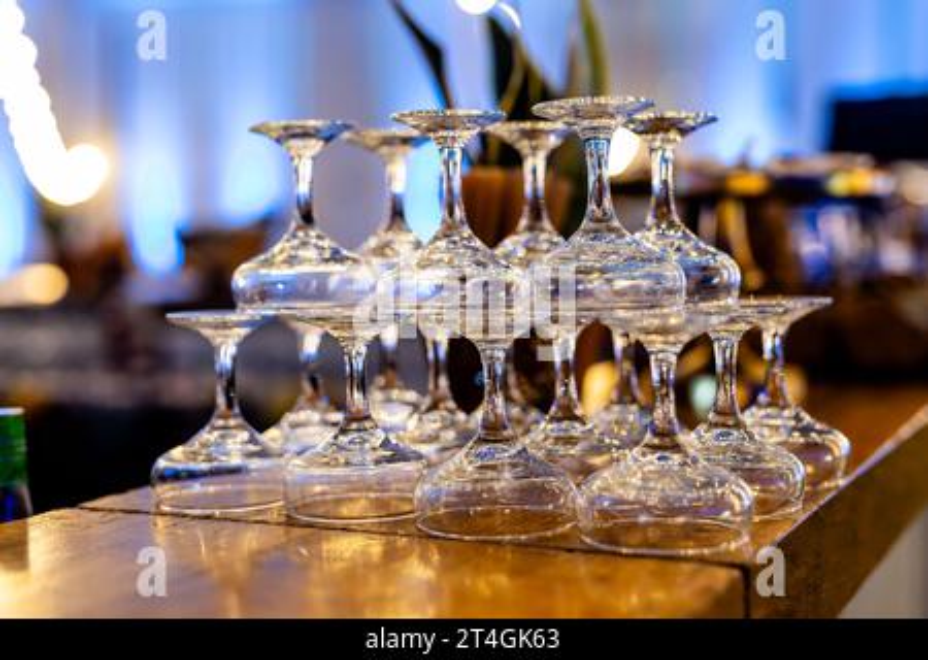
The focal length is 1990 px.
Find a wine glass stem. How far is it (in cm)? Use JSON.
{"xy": [726, 380], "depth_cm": 129.3}
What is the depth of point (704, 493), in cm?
117.7
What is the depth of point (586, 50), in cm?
178.0
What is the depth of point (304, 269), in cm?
128.9
